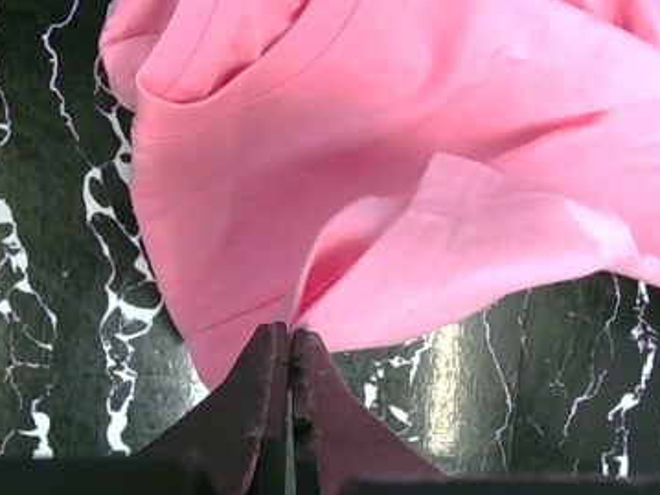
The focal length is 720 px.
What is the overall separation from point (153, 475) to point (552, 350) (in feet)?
1.256

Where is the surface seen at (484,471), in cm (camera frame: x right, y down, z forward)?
(8.4, 12.2, 39.0)

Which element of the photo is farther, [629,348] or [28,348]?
[629,348]

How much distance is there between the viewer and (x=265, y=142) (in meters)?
0.308

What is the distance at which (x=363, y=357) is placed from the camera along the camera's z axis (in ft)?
1.180

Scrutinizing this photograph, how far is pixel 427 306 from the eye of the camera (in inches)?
9.07

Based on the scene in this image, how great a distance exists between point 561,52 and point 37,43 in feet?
0.758

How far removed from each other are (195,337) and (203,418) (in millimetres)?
223

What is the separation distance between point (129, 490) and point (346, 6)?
28.7 centimetres

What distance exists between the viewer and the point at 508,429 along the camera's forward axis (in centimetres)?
39.2

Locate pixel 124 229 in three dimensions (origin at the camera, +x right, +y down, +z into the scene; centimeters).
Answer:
(-9.2, -0.8, 31.5)

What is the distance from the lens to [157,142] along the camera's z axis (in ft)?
0.946

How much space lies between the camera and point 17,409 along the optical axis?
0.308 m

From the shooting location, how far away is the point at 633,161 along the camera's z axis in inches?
14.79

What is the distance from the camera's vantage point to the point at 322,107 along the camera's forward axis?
31.1 cm

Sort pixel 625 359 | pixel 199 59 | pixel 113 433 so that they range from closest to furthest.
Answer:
1. pixel 199 59
2. pixel 113 433
3. pixel 625 359

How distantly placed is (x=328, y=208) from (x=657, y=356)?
230 millimetres

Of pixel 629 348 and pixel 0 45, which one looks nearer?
pixel 0 45

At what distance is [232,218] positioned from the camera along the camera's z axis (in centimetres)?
31.2

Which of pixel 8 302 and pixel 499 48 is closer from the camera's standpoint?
pixel 8 302

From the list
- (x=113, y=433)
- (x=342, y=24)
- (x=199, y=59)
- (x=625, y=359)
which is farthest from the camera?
(x=625, y=359)

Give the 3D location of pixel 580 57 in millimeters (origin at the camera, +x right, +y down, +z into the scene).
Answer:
(115, -87, 335)

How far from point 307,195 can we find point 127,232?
0.268 ft
